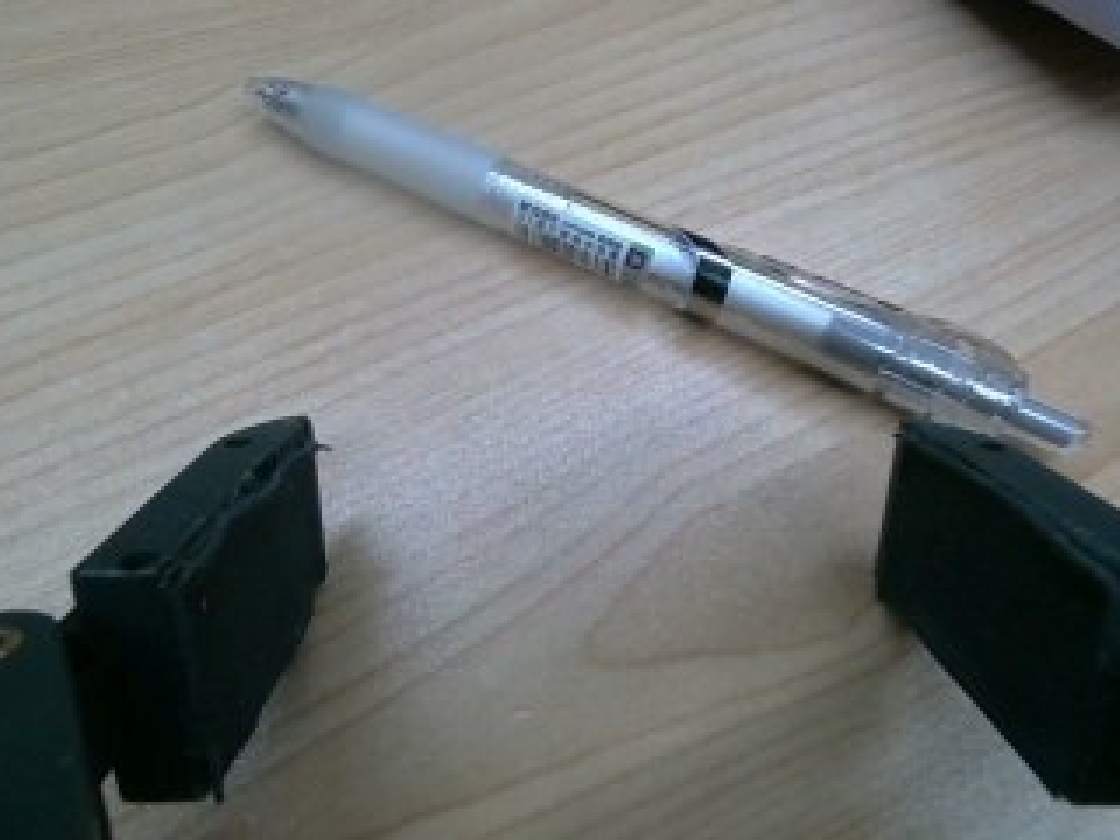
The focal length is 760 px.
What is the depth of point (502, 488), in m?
0.112
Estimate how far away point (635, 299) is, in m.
0.128
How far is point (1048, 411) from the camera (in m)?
0.109
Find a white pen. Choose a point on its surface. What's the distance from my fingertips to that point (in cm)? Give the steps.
Where the fingertips would meet: at (593, 470), depth ≈ 11.4 cm
White pen: at (663, 253), depth ≈ 12.1 cm
Forward = object depth − fingertip depth = 12.1 − 11.4 = 0.7 cm
Right of the fingertips ≈ 1.2 cm
Down from the fingertips ≈ -3.4 cm
Total distance = √(forward² + right² + down²) = √(0.7² + 1.2² + (-3.4)²) = 3.7 cm
